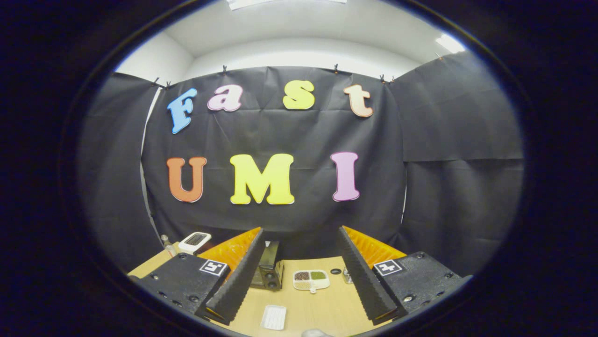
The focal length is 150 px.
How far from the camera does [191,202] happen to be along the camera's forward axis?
27.21 inches

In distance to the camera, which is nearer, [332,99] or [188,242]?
[188,242]

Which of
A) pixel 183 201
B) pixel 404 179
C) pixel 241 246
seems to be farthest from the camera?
pixel 404 179

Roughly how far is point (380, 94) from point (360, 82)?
17.4 centimetres

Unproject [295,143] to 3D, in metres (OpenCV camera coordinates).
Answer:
(-0.042, -0.172, 0.810)

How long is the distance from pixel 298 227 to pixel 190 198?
2.195ft

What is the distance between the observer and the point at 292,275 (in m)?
0.536

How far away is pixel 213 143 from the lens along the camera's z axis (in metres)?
0.748

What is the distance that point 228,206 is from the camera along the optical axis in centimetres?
73.5

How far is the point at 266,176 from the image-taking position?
785 millimetres

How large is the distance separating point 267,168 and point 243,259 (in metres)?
0.726

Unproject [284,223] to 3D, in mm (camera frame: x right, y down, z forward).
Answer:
(-99, 319, 761)

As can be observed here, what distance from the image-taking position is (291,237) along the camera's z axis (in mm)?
752

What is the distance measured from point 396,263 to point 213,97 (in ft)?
3.694

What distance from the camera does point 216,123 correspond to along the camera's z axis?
753 millimetres

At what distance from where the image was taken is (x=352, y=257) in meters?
0.095

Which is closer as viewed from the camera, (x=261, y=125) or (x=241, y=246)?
(x=241, y=246)

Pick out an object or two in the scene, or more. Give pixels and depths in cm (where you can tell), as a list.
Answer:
- toaster oven (268, 271): 37.3 cm
- small clear container (347, 274)
- divided dish (311, 280): 48.6 cm
- worktop (326, 306)
- small white ribbed tray (273, 317)
- square black-and-white marker (214, 267): 5.9 cm
